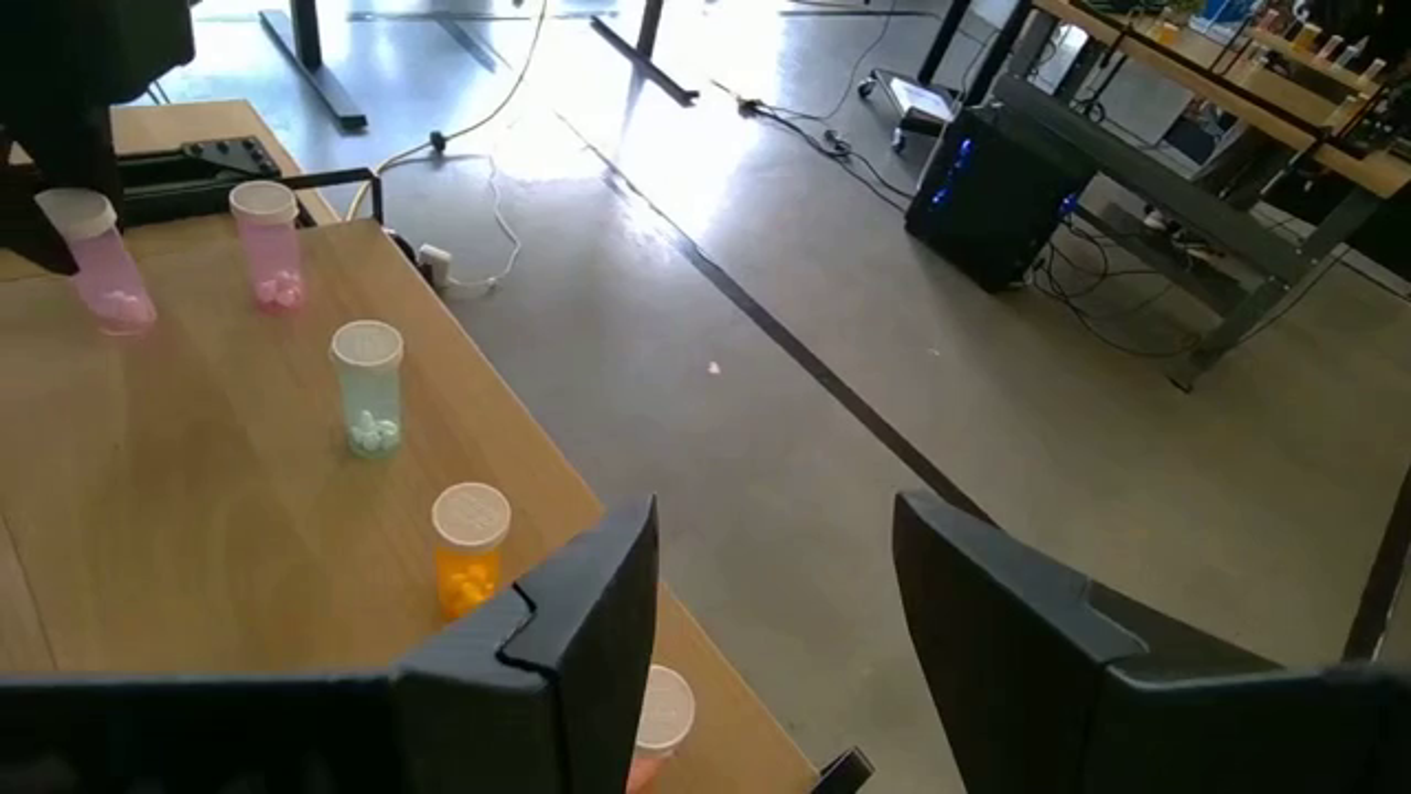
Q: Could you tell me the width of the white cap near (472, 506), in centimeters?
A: I'd put it at 2.6 cm.
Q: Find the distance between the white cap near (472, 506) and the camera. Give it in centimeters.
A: Somewhere near 25.2 cm.
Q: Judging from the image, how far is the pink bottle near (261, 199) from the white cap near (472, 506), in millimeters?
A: 197 mm or so.
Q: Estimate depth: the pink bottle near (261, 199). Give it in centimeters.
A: The pink bottle near (261, 199) sits about 32.9 cm away.
